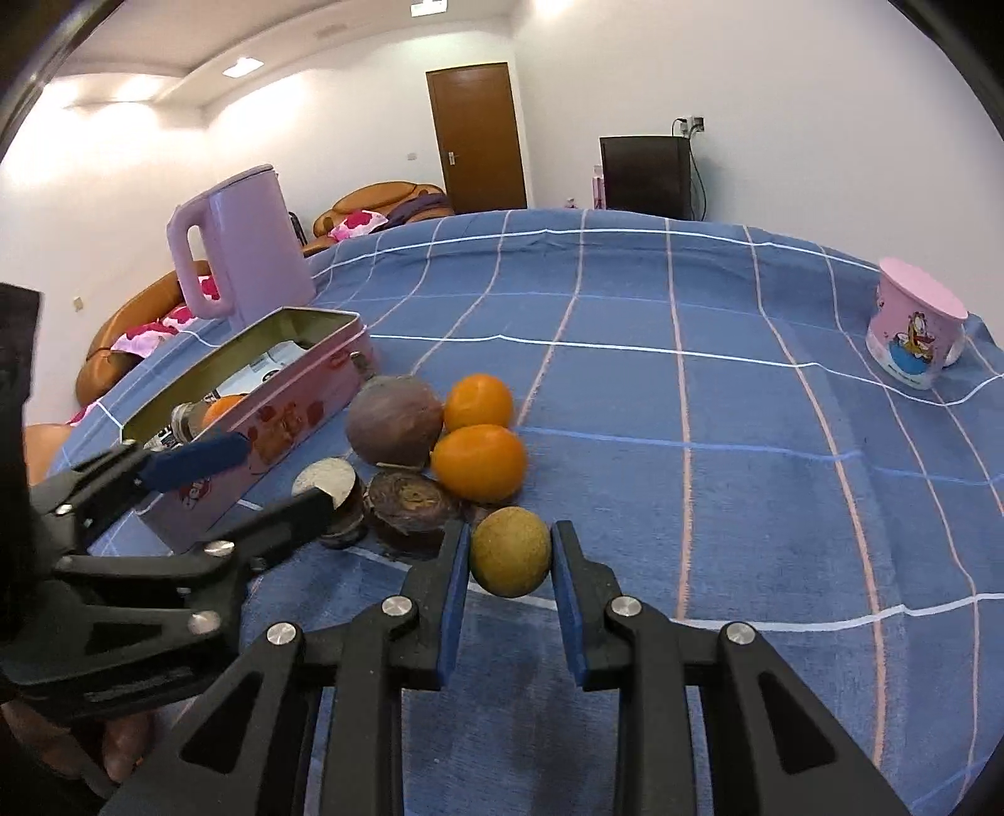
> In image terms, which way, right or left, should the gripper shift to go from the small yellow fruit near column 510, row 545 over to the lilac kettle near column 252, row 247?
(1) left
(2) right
1
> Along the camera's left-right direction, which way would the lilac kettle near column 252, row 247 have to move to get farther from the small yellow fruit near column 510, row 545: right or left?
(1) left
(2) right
1
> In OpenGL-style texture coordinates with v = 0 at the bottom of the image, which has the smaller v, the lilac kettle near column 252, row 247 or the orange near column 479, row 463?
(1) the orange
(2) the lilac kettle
1
